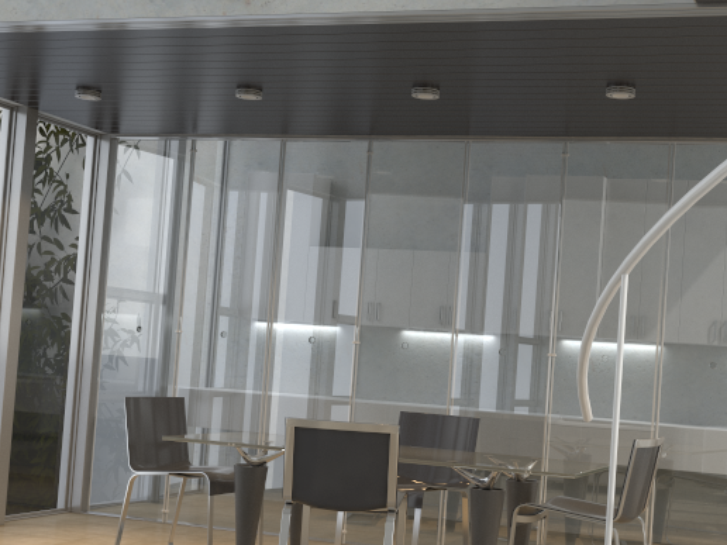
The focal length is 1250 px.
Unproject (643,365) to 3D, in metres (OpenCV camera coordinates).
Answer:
(1.71, 0.57, 7.54)

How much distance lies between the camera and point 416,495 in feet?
22.1

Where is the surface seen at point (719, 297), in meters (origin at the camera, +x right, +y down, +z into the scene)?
(2.14, 0.15, 7.38)

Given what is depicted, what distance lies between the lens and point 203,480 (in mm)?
8621

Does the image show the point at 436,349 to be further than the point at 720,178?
Yes

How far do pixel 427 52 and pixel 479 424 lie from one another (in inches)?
111

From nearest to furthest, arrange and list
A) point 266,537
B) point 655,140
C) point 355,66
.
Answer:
point 355,66 < point 655,140 < point 266,537

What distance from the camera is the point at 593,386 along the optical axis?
7621 millimetres

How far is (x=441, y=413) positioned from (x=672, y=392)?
1.50 meters

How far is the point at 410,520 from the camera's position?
8031 mm

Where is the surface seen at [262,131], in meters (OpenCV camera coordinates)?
(-0.67, -0.94, 8.50)

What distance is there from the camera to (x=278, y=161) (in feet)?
28.4

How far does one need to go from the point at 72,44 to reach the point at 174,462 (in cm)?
246

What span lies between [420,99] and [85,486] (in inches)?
154

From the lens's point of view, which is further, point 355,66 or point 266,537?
point 266,537

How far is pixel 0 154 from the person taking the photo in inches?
326

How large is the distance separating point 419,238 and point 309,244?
0.79 metres

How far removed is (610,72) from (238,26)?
1.79 m

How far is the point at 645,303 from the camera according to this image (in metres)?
7.57

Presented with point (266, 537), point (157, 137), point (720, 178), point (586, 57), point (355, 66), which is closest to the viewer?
point (720, 178)

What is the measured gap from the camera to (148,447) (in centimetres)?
721

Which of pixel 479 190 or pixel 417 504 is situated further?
pixel 479 190

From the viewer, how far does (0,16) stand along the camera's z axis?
20.2ft
